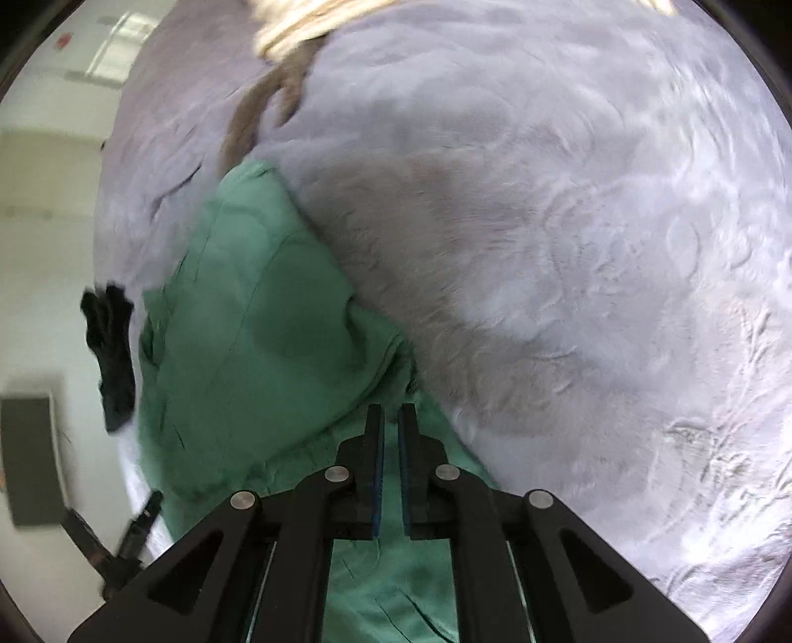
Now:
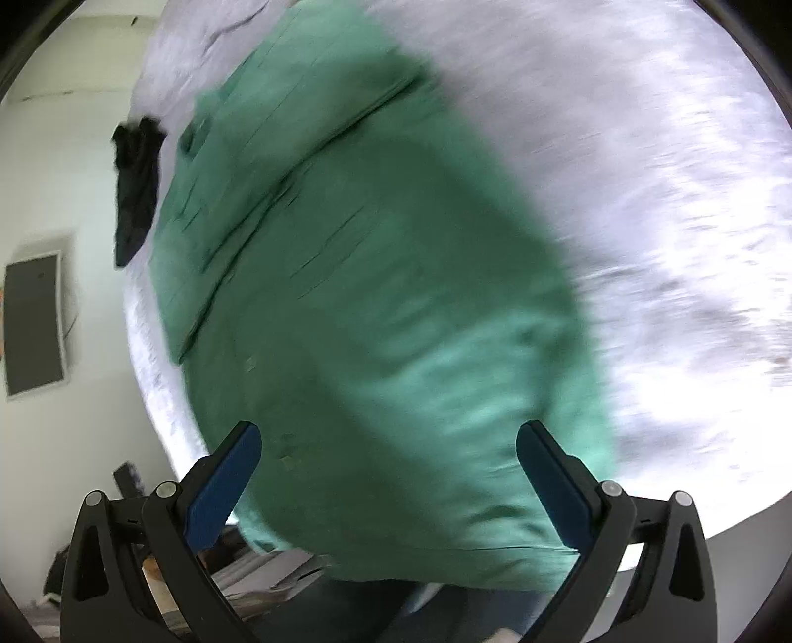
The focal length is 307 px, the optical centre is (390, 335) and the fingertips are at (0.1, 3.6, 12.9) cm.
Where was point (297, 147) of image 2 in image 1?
[258, 442]
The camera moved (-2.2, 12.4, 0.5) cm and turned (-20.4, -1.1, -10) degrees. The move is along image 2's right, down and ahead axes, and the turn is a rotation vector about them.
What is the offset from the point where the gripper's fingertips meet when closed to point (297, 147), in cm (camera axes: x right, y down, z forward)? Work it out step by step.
Same point in image 1: (258, 442)
Lens distortion: too large to triangulate
Depth ≈ 19.2 cm
Right of the camera ≈ -7.0 cm
Down from the camera ≈ -14.2 cm
Offset = (right, down, depth) − fingertips = (-7.0, -14.2, 19.2) − (0.1, 3.6, 12.9) = (-7.1, -17.8, 6.3) cm
Would the fingertips close on that exact spot? no
